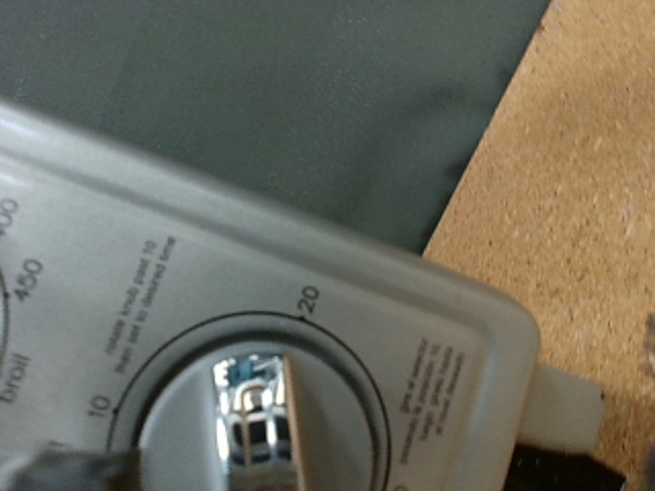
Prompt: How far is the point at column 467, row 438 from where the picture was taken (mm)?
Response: Looks like 105 mm.

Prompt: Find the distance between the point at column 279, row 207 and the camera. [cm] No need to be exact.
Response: It's 10 cm away.

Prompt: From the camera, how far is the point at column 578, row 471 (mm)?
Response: Around 191 mm.

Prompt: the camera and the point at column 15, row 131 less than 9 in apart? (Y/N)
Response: Y

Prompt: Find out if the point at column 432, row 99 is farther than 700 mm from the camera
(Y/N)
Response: N

